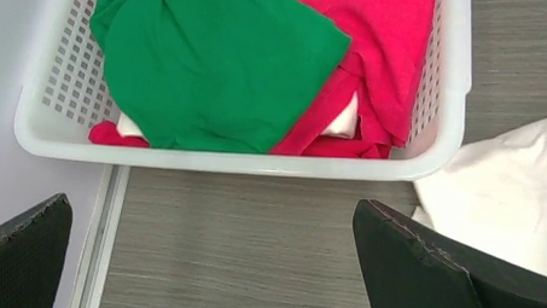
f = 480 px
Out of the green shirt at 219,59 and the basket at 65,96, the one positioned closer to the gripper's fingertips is the green shirt.
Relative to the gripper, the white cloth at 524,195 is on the right.
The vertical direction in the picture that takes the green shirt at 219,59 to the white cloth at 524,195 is down.
